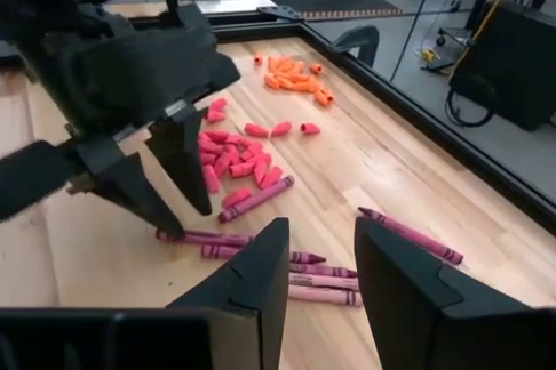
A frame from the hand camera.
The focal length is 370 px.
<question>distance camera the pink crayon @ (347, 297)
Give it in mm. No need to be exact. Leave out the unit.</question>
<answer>256</answer>
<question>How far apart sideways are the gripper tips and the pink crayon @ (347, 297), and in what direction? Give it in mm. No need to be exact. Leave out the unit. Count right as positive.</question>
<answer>+28</answer>
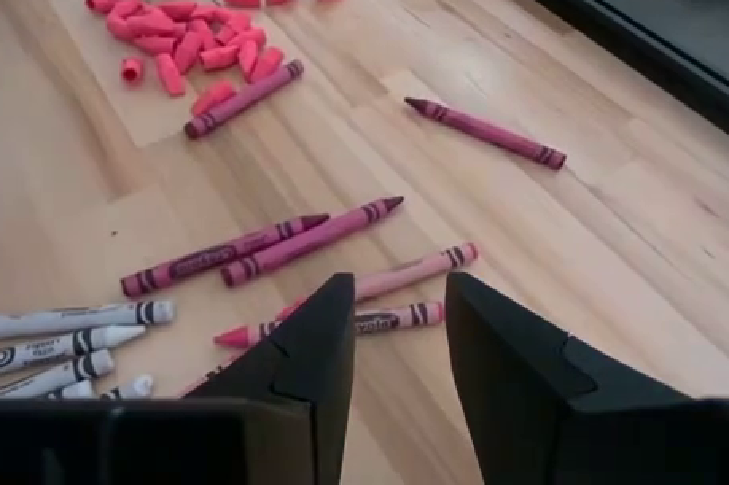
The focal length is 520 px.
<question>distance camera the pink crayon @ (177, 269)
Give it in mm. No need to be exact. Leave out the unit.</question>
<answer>211</answer>
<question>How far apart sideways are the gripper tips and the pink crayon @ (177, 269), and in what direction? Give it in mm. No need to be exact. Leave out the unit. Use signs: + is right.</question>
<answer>-84</answer>
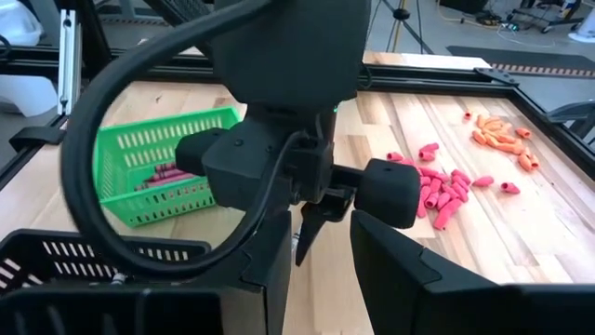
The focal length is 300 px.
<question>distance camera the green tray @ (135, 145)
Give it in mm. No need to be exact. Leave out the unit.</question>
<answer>346</answer>
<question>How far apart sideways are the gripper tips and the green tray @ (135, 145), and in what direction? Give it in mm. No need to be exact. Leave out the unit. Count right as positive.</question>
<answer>-197</answer>
